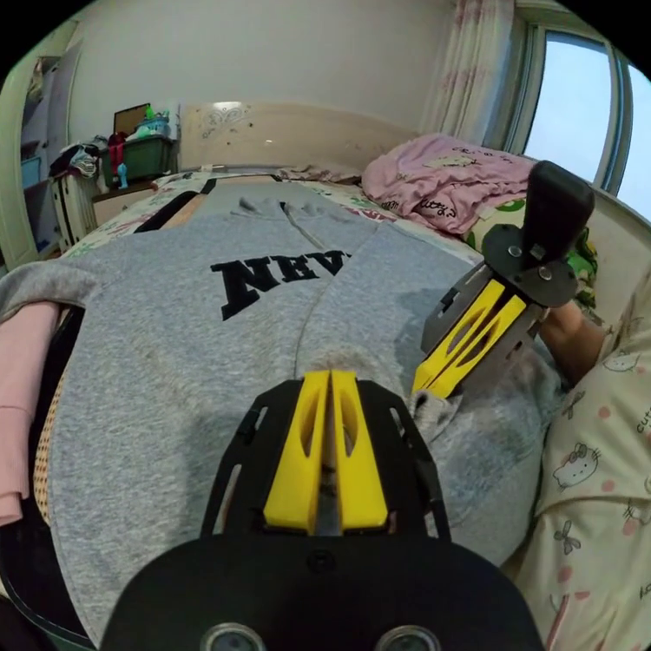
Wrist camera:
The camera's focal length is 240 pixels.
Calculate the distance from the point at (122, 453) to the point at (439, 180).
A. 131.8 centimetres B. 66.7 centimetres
A.
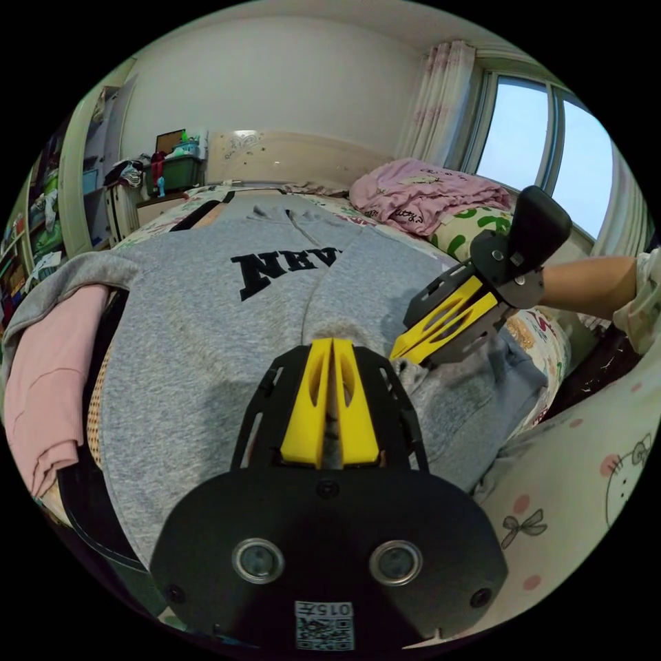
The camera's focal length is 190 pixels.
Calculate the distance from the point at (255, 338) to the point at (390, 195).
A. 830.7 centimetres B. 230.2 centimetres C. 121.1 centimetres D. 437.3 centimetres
C.
